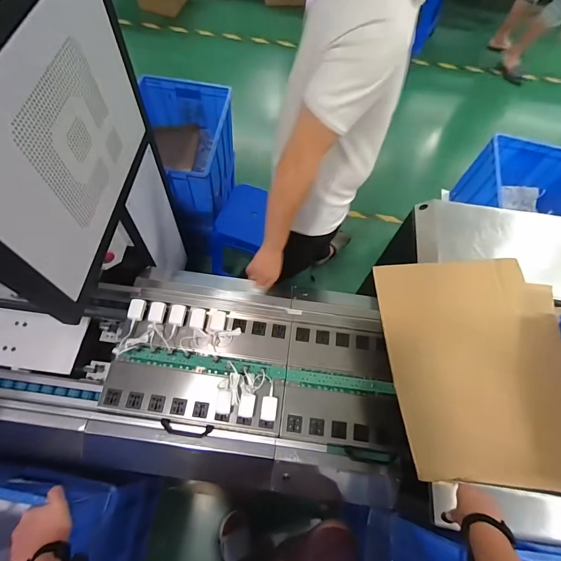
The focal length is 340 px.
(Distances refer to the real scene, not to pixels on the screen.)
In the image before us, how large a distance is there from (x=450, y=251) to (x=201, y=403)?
80.7 cm

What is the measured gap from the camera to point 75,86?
657mm

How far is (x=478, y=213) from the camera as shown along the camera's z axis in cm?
97.0

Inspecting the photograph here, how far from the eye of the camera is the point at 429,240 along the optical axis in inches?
39.18

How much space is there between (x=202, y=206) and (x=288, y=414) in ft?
3.064

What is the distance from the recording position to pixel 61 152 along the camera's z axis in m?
0.648

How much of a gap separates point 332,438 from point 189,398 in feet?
1.307

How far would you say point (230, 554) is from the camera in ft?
4.055

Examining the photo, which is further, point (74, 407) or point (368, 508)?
point (368, 508)

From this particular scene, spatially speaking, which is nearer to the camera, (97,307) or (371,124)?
(371,124)

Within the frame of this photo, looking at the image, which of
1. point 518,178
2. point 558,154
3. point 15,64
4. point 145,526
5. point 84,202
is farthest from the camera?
point 518,178

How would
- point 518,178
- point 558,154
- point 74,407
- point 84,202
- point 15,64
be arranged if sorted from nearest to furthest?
point 15,64 → point 84,202 → point 74,407 → point 558,154 → point 518,178

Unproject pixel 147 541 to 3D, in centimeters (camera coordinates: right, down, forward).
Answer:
(-50.1, 98.2, 123.4)

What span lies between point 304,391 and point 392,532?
42.6 cm

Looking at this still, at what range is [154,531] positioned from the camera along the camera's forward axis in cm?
125.2

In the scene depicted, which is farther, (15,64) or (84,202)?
(84,202)

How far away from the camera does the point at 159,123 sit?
5.370ft

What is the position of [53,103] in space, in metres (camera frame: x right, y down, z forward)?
(-0.408, -0.318, 0.607)

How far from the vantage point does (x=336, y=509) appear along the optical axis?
1306 mm

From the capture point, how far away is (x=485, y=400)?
78.4 cm

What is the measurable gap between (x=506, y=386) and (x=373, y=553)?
61.9cm

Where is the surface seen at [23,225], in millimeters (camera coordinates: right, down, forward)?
(-459, -98, 595)

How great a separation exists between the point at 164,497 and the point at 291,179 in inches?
51.39
